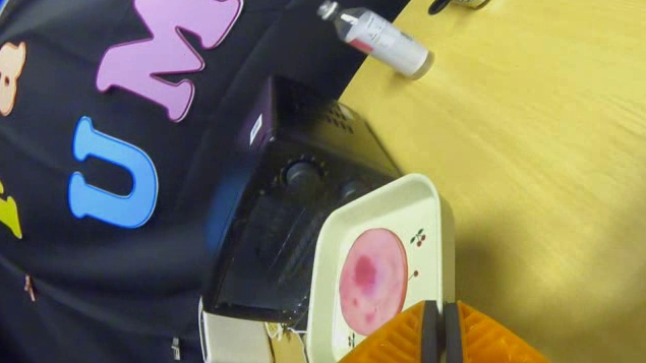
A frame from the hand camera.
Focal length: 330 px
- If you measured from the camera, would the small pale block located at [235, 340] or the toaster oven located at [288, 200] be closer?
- The toaster oven.
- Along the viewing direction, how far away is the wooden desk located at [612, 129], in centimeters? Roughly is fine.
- Approximately 19 centimeters.
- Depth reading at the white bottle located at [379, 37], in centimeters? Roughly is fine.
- Approximately 42 centimeters.
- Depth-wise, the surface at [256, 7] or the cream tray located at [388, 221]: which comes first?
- The cream tray located at [388, 221].
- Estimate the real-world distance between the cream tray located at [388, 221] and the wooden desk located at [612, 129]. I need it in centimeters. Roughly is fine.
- Approximately 20 centimeters.
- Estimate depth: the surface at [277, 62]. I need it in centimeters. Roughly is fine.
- Approximately 79 centimeters.
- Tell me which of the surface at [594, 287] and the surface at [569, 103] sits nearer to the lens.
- The surface at [594, 287].
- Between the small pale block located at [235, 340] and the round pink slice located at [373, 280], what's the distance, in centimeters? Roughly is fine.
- Approximately 63 centimeters.
